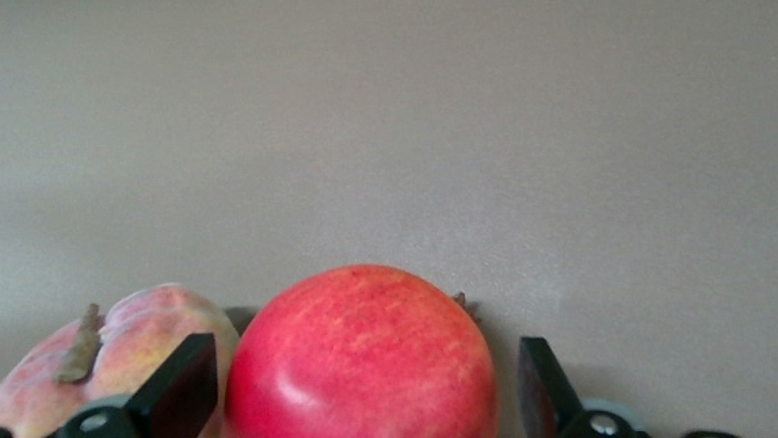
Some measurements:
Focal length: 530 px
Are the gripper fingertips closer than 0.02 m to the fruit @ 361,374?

Nope

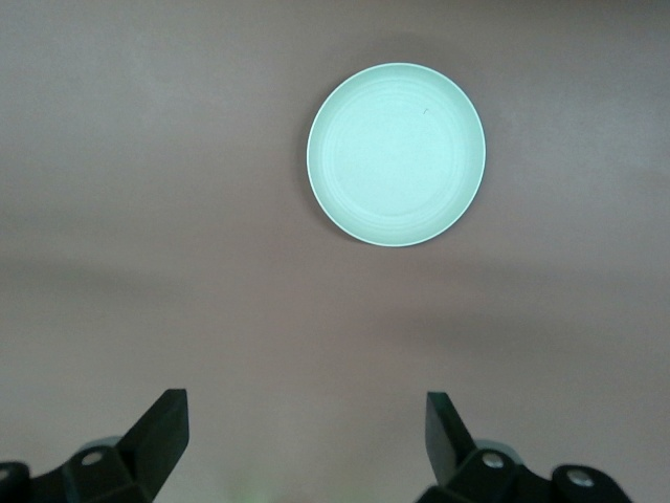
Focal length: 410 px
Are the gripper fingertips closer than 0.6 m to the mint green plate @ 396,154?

Yep

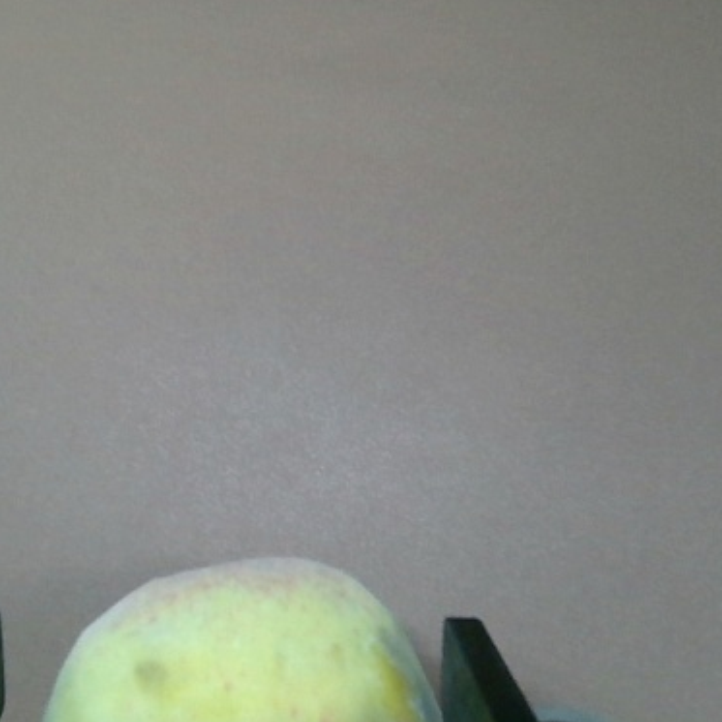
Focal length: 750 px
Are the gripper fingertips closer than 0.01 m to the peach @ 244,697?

Nope

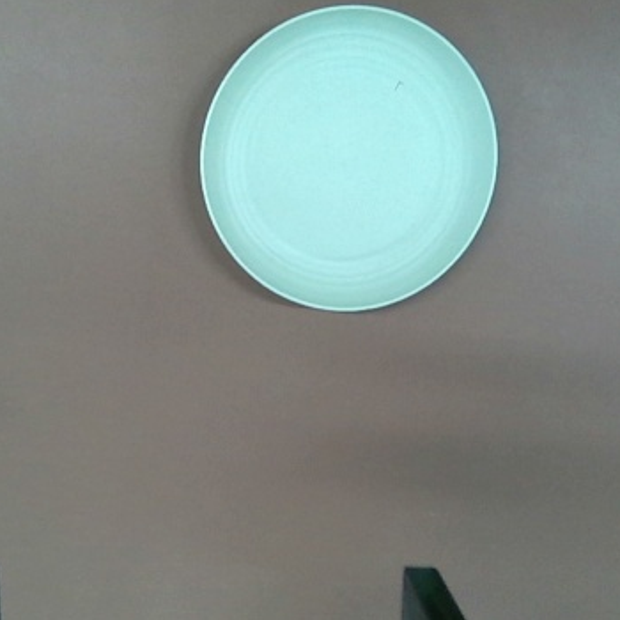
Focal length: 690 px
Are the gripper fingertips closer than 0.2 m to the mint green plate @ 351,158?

Nope

